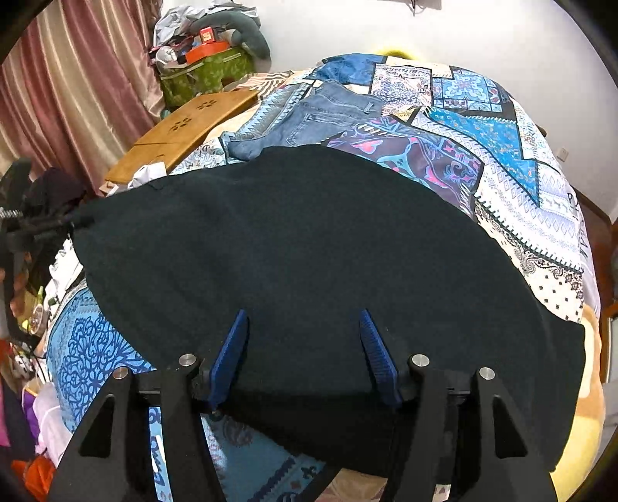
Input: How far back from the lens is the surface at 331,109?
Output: 45.2 cm
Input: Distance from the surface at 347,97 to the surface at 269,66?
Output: 134.5 cm
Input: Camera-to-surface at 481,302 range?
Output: 11.9 cm
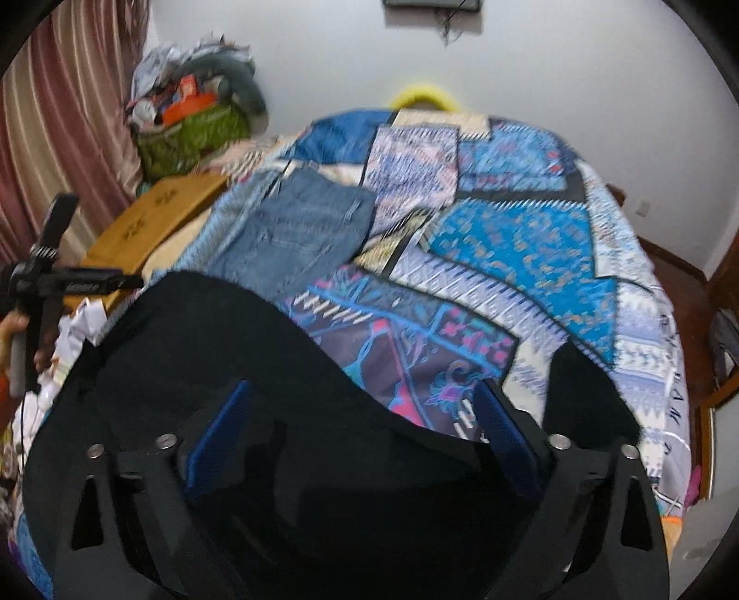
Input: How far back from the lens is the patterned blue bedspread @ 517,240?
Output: 27.4 cm
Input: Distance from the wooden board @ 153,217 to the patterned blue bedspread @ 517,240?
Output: 75.7 cm
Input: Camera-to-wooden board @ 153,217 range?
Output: 54.7 cm
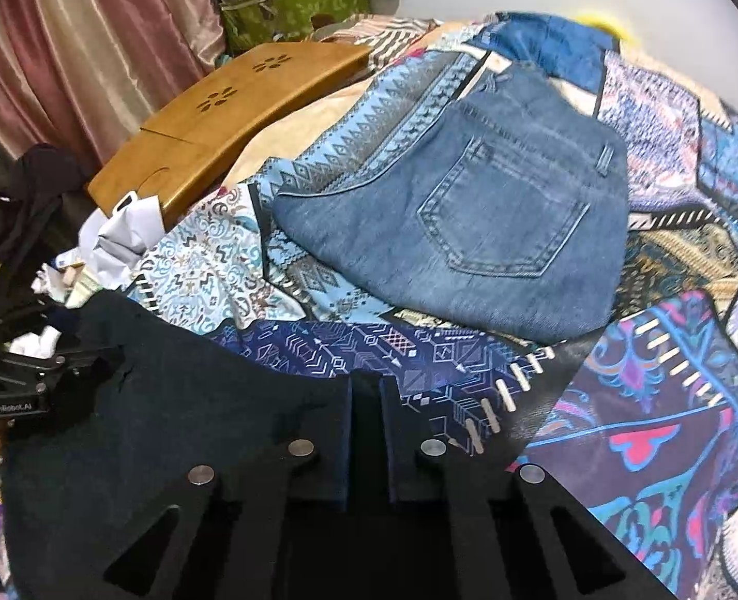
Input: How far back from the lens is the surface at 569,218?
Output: 20.6 cm
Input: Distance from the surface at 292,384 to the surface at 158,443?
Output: 8.1 cm
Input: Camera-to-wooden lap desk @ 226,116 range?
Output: 38.4 cm
